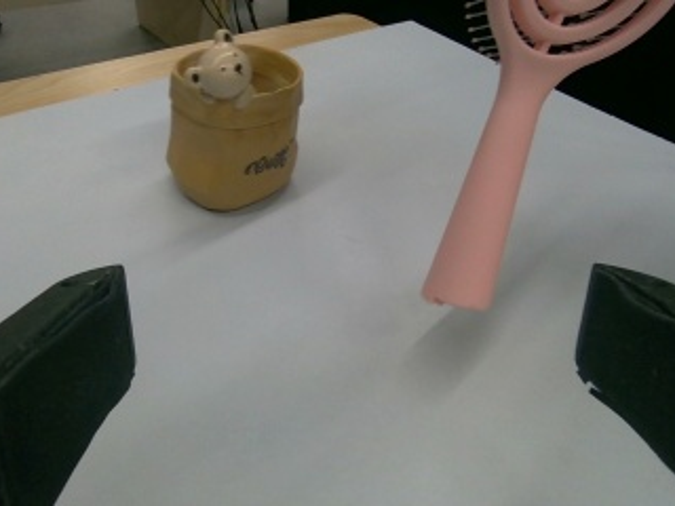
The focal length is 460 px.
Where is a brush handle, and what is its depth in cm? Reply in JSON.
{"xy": [458, 285], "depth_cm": 19.7}
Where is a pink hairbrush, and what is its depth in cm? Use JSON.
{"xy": [555, 36], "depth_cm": 17.3}
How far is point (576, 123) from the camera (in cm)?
44.5
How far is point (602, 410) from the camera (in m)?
0.226
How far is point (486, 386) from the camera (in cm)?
22.8
